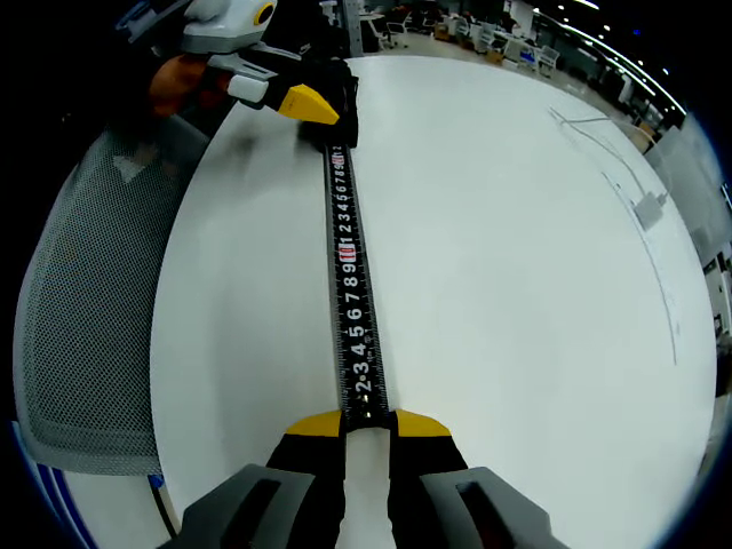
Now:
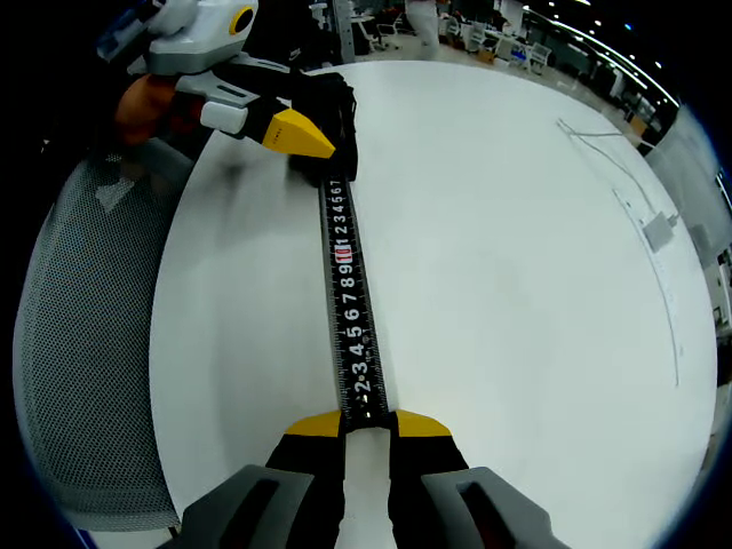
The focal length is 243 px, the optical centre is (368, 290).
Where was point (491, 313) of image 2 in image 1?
[471, 252]
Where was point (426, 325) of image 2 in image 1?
[410, 257]
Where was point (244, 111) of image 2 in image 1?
[265, 84]
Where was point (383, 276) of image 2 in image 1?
[375, 217]
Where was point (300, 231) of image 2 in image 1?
[305, 185]
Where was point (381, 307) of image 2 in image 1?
[371, 241]
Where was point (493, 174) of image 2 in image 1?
[478, 147]
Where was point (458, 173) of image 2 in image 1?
[446, 144]
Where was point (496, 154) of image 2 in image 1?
[483, 133]
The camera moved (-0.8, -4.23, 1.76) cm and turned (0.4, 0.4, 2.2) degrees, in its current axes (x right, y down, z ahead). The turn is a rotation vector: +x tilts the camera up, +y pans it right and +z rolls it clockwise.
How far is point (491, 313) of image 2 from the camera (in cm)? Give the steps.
Match in image 1: (471, 252)
Lens distortion: too large to triangulate
Estimated depth: about 13.7 cm
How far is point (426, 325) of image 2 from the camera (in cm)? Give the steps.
Match in image 1: (410, 257)
Lens distortion: small
Without the rotation = (410, 257) rotated by (-0.4, -0.4, -2.2) degrees = (407, 257)
Parallax in y = 257 - 325 = -68 px
Pixels from centre = 257 - 290 = -33 px
Depth = (focal length * move down - pixels from centre * move ahead) / parallax = (243 * (-4.23) - (-33) * 1.76) / (-68) = (-1027.89 - (-58.08)) / (-68) = -969.81 / (-68) = 14.3 cm
